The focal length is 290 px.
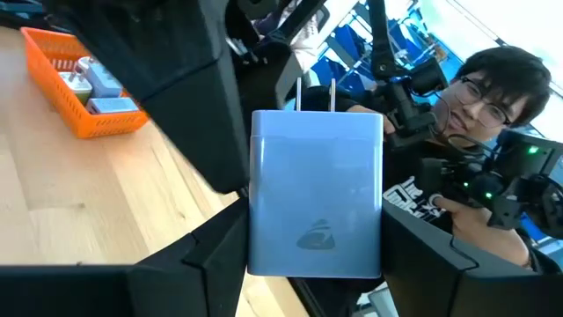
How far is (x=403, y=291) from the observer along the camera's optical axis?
8.1 cm

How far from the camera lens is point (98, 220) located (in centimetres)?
31.9

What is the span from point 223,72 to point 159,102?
2.0 cm

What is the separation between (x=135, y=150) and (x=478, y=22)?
4389 mm

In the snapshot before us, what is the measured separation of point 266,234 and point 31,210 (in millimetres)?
313

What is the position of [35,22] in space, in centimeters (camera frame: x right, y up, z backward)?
(-36.9, 20.6, -41.9)

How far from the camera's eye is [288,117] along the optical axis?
96mm

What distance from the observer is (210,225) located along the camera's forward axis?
0.079 meters

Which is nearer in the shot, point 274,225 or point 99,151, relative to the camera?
point 274,225

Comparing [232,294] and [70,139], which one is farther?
[70,139]

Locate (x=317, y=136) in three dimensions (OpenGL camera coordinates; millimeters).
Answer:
(11, 9, -96)

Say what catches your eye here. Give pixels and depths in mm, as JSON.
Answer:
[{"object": "lavender charger block", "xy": [318, 194], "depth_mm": 94}]

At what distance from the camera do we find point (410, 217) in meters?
0.088

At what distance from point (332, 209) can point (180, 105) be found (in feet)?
0.187

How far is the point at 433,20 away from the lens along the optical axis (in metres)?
3.677

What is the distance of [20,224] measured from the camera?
0.270 m

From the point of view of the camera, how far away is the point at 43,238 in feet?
0.899

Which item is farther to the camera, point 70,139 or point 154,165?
point 154,165
